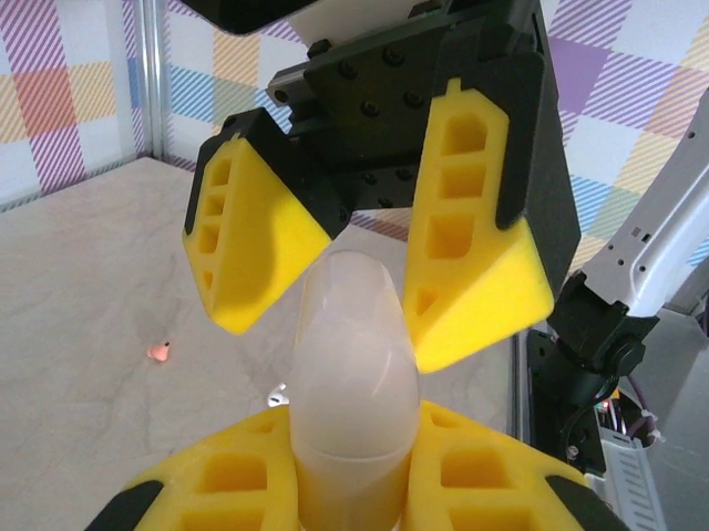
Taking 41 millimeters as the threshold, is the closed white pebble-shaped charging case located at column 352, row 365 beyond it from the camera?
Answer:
Yep.
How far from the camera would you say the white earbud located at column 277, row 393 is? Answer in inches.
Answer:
Approx. 17.0 inches.
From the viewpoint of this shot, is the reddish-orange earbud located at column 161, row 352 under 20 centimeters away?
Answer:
Nope.
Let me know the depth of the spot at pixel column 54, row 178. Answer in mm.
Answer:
Approx. 691 millimeters.
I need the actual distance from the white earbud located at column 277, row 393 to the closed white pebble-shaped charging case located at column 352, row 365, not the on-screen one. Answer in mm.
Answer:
Approx. 392 millimeters.
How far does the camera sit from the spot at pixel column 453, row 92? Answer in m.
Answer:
Approx. 0.100 meters.
